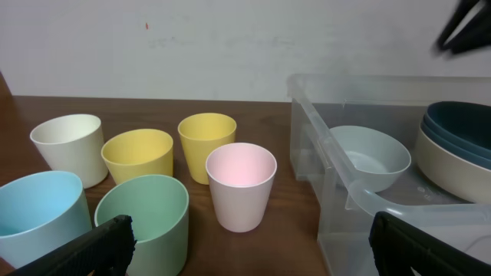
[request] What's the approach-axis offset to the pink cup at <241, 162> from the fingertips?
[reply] 0.189 m more.
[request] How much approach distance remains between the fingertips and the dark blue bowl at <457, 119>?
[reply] Around 0.270 m to go.
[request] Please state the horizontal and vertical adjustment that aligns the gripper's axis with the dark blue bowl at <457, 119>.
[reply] To center the dark blue bowl at <457, 119> on the tool axis, the gripper moves 0.312 m to the right and 0.063 m down.
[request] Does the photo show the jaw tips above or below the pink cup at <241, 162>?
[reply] The jaw tips appear below the pink cup at <241, 162> in the photo.
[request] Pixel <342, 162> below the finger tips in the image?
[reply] No.
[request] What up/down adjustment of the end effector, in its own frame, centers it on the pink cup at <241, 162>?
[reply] The gripper's vertical error to the pink cup at <241, 162>, expressed in its own frame, is 0.087 m down.
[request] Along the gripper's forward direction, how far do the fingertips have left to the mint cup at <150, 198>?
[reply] Roughly 0.129 m ahead of the tips.
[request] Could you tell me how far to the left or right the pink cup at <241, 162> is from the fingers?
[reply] For the pink cup at <241, 162>: 0.007 m to the left.
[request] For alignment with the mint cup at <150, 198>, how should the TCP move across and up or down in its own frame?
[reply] To line the gripper up with the mint cup at <150, 198> in its own frame, it should move 0.097 m to the left and 0.094 m down.
